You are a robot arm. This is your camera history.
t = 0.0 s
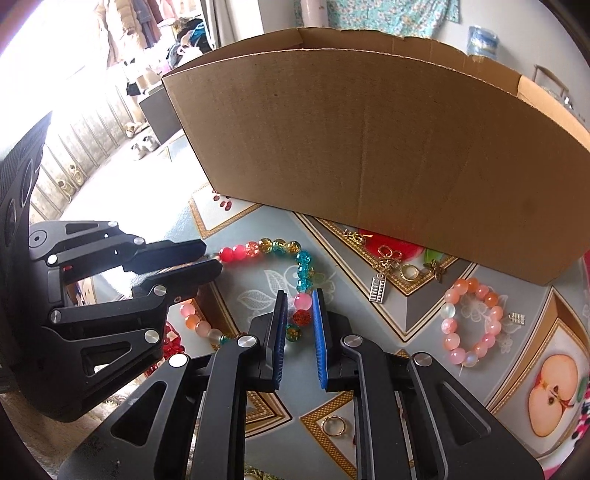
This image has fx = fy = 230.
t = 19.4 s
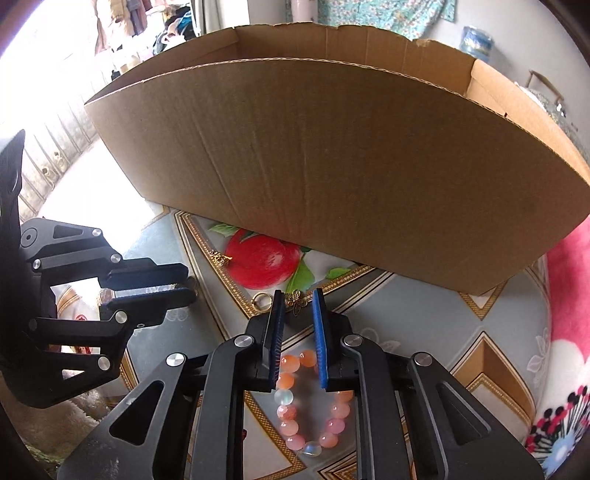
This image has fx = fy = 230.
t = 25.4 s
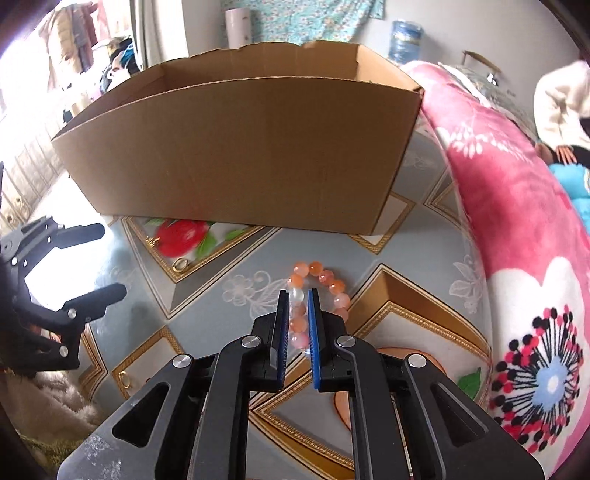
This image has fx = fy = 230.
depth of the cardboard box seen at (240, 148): 11cm
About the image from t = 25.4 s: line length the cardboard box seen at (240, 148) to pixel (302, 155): 3cm
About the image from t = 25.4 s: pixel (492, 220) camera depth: 18cm
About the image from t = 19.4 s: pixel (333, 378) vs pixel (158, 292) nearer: pixel (333, 378)
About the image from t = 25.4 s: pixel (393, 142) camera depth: 10cm
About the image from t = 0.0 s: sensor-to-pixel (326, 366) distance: 7cm
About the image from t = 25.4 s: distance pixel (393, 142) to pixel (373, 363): 10cm
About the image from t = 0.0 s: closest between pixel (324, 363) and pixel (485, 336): pixel (324, 363)
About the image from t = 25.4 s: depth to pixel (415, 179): 20cm
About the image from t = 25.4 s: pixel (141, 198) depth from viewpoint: 15cm
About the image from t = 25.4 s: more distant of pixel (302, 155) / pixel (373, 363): pixel (302, 155)
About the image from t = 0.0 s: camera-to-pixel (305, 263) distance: 15cm
